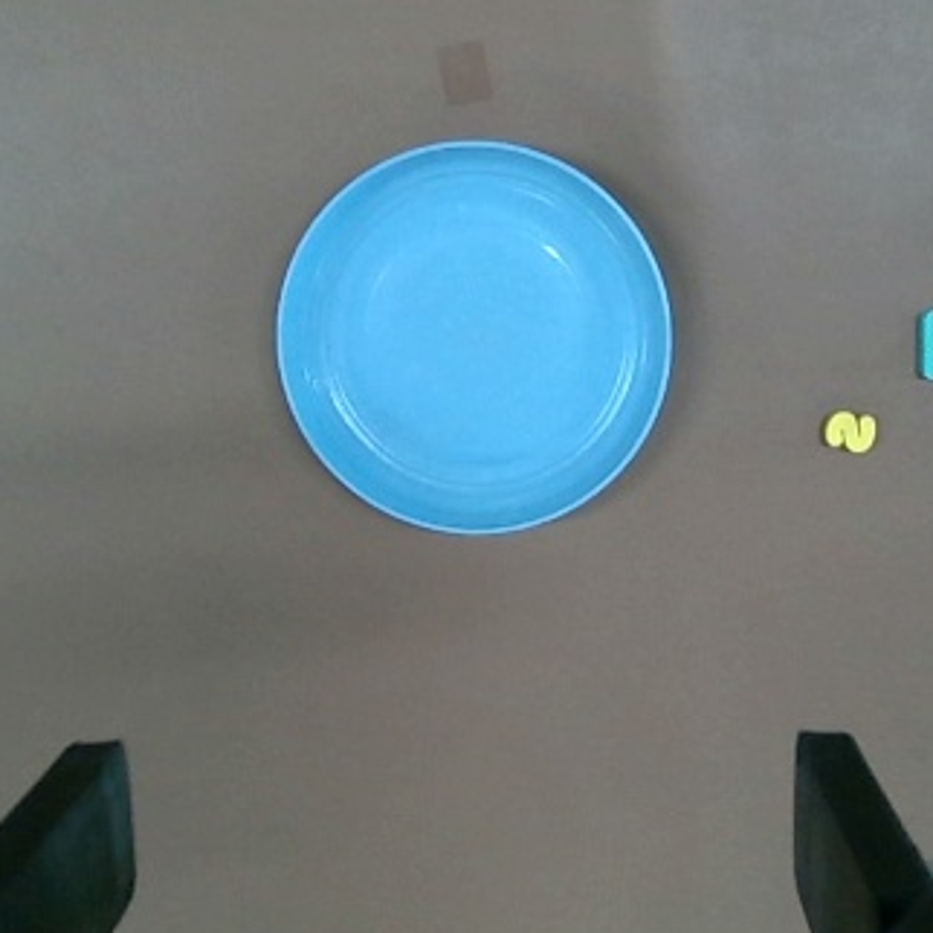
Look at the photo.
[request] Still short of the blue plate near <470, 337> after the jaws advance 25 cm straight ahead?
[reply] Yes
[request] Vertical offset of the blue plate near <470, 337> w.r.t. gripper axis, tool frame.
[reply] Up 2.4 cm
